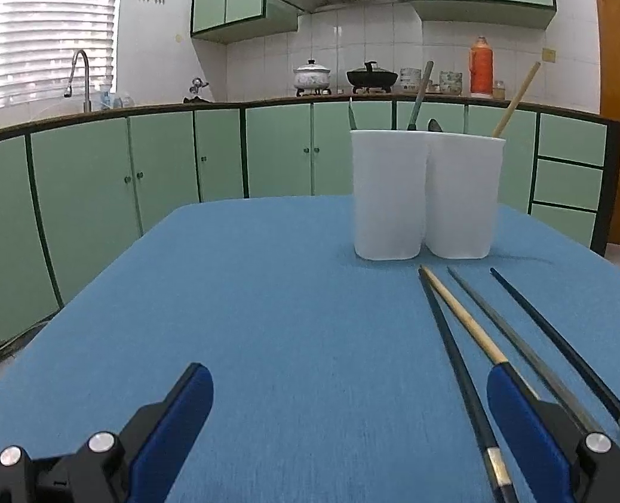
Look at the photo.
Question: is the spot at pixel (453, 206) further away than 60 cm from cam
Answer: No.

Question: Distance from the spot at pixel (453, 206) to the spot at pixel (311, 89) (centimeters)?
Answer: Best guess: 201.3 cm.

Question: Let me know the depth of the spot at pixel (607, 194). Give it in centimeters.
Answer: Roughly 135.1 cm.

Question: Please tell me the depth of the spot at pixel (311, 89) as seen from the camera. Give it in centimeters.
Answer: 209.4 cm.

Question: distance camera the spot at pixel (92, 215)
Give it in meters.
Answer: Somewhere near 1.296 m.

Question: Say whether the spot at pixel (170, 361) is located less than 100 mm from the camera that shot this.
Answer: No.

